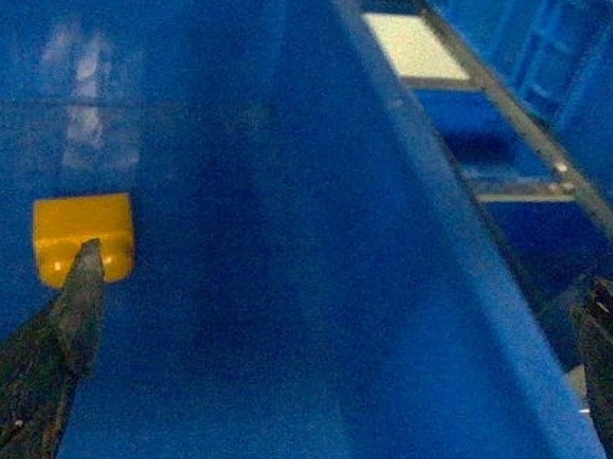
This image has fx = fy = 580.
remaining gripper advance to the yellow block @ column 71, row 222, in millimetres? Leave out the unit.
240
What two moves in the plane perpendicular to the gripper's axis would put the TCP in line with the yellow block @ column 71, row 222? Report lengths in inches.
left: 5.8 and down: 5.9
